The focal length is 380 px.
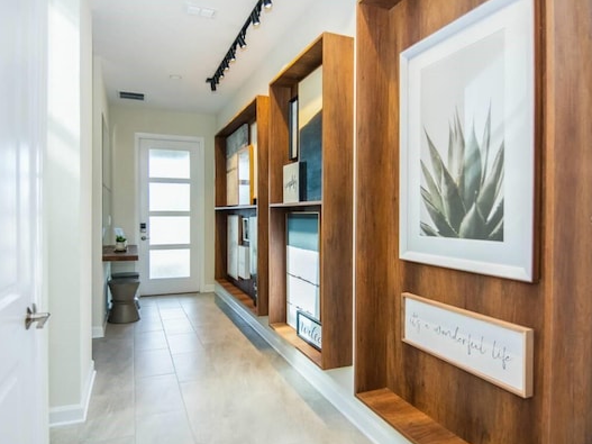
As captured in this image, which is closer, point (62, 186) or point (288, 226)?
point (62, 186)

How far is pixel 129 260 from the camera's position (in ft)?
12.7

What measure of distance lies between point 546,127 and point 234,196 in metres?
3.43

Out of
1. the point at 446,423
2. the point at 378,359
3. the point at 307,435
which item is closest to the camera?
the point at 446,423

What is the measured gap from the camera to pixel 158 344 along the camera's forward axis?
3.52 metres

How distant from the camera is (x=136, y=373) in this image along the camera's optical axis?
2882mm

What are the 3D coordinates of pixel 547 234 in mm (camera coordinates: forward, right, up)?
(1028, 675, -33)

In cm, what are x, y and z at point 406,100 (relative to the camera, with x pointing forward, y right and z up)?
(165, 48, 53)

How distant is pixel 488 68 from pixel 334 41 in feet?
3.27

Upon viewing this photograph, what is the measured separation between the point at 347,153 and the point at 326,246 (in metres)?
0.53

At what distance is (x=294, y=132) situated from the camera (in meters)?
2.67

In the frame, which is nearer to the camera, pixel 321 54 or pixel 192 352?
pixel 321 54

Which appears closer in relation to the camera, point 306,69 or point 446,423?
point 446,423

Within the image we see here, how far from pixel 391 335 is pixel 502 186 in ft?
2.83

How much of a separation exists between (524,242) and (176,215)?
5272 millimetres

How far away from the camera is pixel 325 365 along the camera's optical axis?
2081mm

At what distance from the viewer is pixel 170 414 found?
2306 millimetres

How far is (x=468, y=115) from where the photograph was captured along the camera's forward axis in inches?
53.3

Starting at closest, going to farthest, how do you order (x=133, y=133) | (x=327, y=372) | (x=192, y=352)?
(x=327, y=372) < (x=192, y=352) < (x=133, y=133)

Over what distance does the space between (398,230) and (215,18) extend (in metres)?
2.29

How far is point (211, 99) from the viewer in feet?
16.5

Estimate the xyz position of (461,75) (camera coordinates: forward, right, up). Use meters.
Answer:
(1.39, 0.60, 0.53)

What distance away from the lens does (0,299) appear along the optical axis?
1053 millimetres
